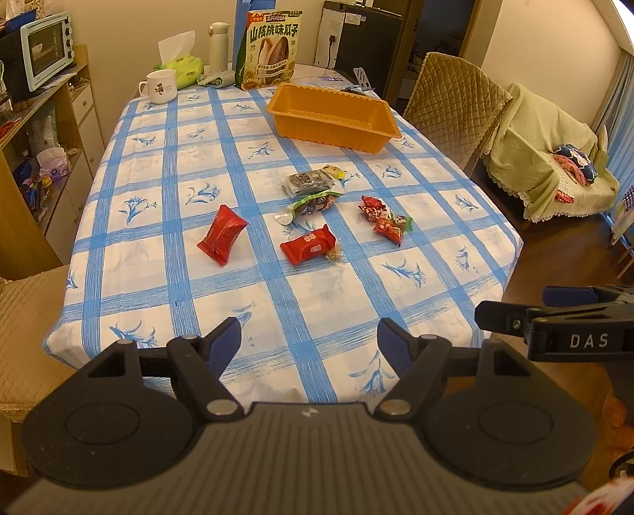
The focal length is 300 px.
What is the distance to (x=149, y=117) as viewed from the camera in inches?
23.64

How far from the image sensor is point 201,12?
98.8 cm

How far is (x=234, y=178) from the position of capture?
1.546 ft

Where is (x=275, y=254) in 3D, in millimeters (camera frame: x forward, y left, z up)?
(380, 44, -6)

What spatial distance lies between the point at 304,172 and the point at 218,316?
273mm

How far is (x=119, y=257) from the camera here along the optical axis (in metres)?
0.339

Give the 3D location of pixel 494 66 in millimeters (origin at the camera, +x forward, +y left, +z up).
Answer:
(1570, -1389, 1381)

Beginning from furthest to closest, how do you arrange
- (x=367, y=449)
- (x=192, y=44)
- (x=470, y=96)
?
(x=470, y=96) > (x=192, y=44) > (x=367, y=449)

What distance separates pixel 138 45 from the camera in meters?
1.004

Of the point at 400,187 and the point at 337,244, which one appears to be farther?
the point at 400,187

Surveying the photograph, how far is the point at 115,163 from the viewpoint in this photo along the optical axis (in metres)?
0.468

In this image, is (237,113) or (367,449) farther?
(237,113)

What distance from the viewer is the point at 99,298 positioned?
0.966 feet

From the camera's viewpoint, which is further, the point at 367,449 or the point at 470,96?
the point at 470,96

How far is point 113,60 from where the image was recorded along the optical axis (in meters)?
1.005

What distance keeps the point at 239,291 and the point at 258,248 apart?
7.0 cm

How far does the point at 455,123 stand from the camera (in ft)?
3.234

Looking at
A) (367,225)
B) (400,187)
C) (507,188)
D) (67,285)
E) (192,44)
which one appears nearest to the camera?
(67,285)

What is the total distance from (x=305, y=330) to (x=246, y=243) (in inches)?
5.57

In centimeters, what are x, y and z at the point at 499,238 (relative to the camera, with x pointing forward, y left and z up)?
(48.2, -36.4, 2.2)

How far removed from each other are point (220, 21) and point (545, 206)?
7.237 ft

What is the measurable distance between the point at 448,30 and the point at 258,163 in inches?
176.03

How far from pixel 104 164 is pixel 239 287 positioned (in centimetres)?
40.6
